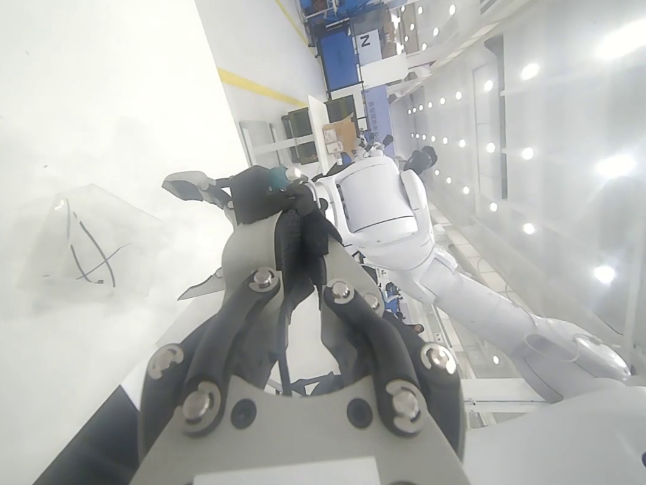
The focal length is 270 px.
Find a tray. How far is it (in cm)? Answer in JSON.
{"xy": [45, 245], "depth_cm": 25.0}
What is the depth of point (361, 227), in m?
0.310
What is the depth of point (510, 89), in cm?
504.0
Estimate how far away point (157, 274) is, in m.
0.363
